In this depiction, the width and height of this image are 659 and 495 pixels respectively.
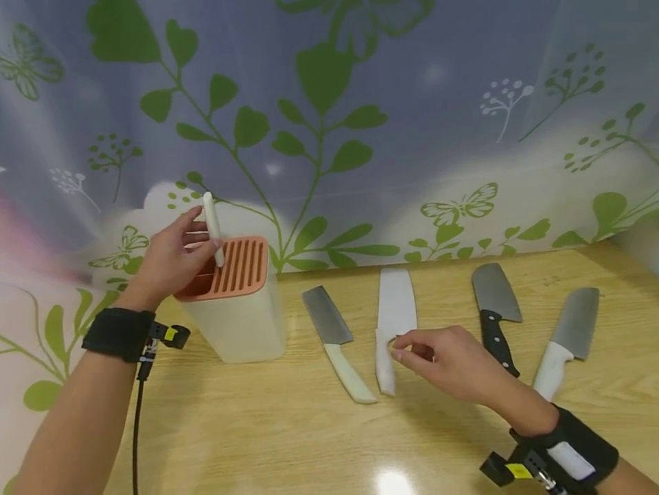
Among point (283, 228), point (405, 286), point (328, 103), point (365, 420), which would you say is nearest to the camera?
point (328, 103)

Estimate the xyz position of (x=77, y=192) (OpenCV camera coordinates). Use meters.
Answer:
(-0.363, -0.088, 0.468)

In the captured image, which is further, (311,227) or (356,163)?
(311,227)

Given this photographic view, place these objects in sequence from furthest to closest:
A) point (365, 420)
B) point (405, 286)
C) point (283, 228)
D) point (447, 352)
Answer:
point (405, 286)
point (283, 228)
point (365, 420)
point (447, 352)

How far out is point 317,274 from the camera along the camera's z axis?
0.728 metres

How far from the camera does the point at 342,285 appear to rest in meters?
0.698

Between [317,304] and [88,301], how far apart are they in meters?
0.407

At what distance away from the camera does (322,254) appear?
0.650m

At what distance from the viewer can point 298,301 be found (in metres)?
0.668

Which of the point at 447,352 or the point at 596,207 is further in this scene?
the point at 596,207

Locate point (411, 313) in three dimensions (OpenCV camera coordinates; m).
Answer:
(0.143, 0.128, 0.625)

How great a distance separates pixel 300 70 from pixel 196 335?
19.88 inches

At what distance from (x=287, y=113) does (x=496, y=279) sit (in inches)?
19.75

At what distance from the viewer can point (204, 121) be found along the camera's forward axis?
1.456 feet

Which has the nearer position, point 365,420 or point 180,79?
point 180,79

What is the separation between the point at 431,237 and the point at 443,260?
108 millimetres

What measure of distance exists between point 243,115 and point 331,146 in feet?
0.411

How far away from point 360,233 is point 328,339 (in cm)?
21.1

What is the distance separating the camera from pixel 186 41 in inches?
14.74

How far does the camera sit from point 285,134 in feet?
1.529

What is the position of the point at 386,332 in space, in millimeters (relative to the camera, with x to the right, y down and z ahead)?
(96, 159, 594)

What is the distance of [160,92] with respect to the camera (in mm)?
417

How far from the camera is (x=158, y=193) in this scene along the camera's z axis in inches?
22.19
